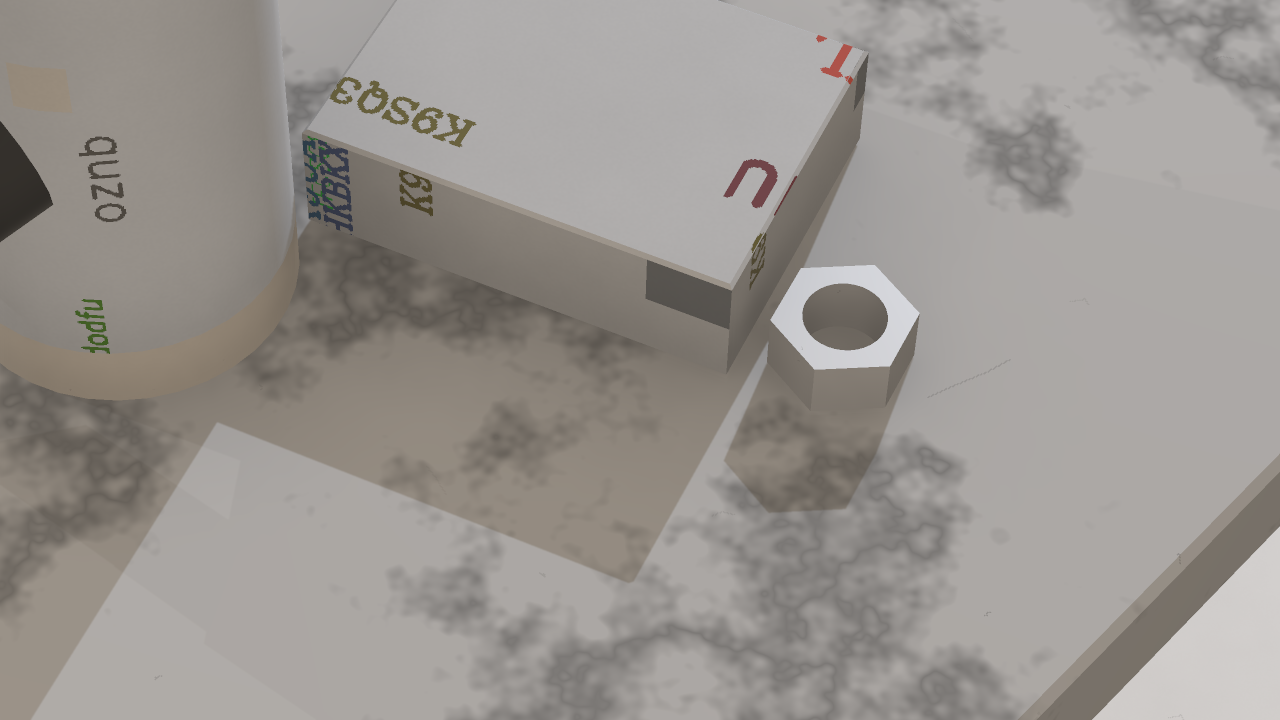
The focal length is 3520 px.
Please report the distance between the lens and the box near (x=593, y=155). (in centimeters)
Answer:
approx. 69.8 cm
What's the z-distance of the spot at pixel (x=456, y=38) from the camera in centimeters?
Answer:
approx. 71.7 cm
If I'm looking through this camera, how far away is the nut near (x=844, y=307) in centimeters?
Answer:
approx. 70.4 cm
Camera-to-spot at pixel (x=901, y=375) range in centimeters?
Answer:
approx. 70.0 cm
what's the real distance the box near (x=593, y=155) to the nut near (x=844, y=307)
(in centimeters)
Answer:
approx. 5.9 cm
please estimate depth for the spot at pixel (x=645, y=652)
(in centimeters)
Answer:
approx. 65.9 cm
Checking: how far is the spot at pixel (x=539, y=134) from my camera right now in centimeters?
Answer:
approx. 70.1 cm
